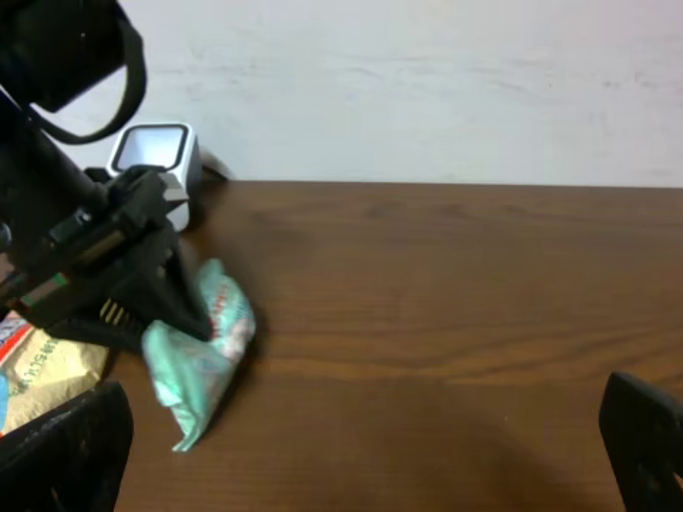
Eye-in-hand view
Say whether the teal packet seen at 192,364 is less than 0.29 m from the pincer tips. Reply YES or NO.
=> YES.
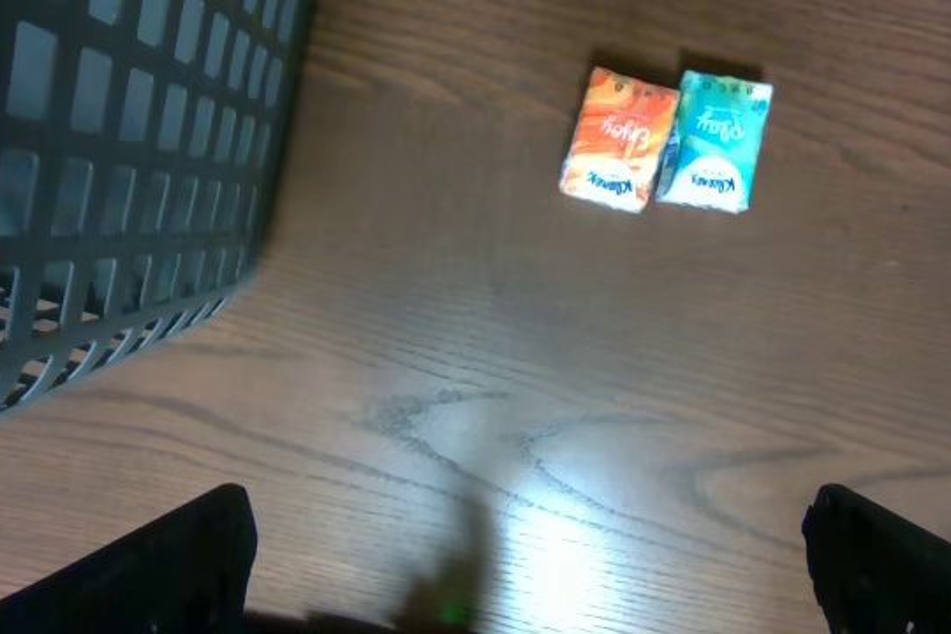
Say whether the orange packet seen at 627,115 is less than 0.2 m from the pincer tips. Reply YES or NO.
=> NO.
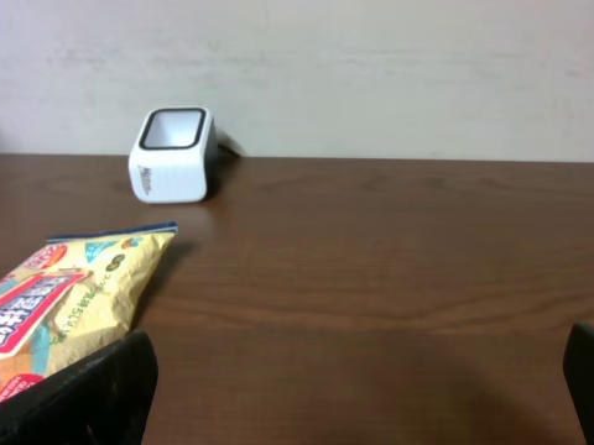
Say whether the packet seen at 55,310 is less than 0.4 m from the pincer tips. Reply YES or NO.
=> YES.
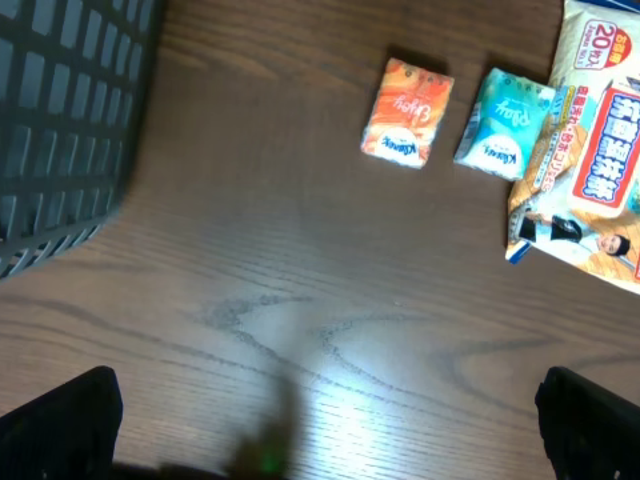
Say whether the teal packet seen at 515,100 is less than 0.7 m from the pincer tips. Reply YES or NO.
=> YES.
